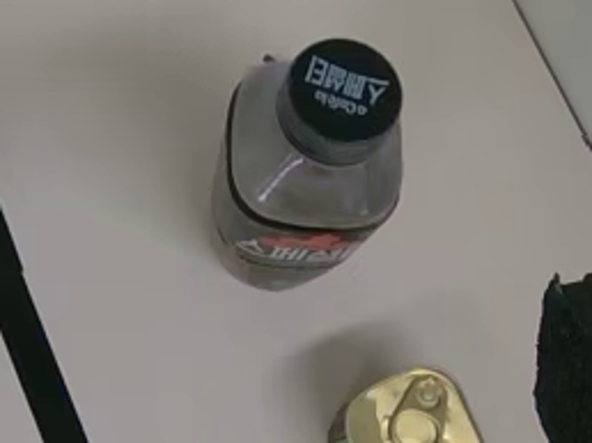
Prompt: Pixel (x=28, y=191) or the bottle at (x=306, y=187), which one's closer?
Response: The nearer one is the bottle at (x=306, y=187).

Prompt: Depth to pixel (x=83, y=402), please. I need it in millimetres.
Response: About 411 mm from the camera.

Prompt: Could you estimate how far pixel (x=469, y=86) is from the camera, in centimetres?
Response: The camera is 49.3 cm from pixel (x=469, y=86).

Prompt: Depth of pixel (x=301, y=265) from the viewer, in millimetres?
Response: Roughly 376 mm.

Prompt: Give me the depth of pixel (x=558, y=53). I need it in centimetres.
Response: 49.8 cm from the camera.

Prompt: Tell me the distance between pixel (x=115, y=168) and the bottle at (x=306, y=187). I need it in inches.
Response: Around 6.2 in.

